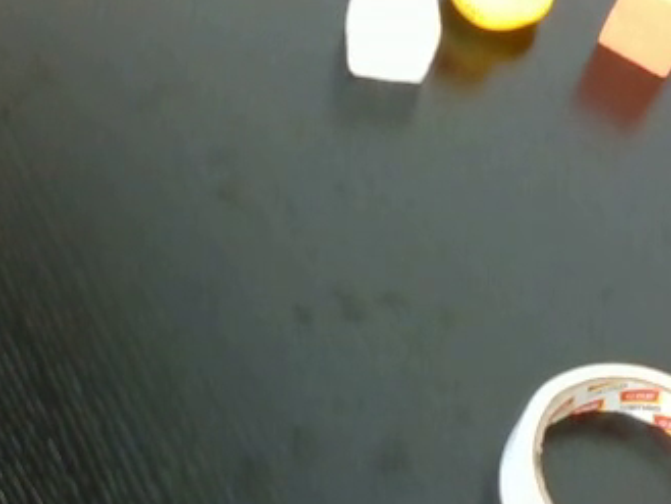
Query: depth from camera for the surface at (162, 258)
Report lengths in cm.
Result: That's 41.6 cm.
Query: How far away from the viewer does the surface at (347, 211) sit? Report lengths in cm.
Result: 44.8 cm or so.
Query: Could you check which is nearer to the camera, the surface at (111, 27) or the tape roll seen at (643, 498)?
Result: The tape roll seen at (643, 498) is closer.
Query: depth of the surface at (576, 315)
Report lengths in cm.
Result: The depth is 44.3 cm.
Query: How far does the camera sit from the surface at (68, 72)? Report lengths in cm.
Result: Around 45.8 cm.
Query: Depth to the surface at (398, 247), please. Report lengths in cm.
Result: Around 44.3 cm.
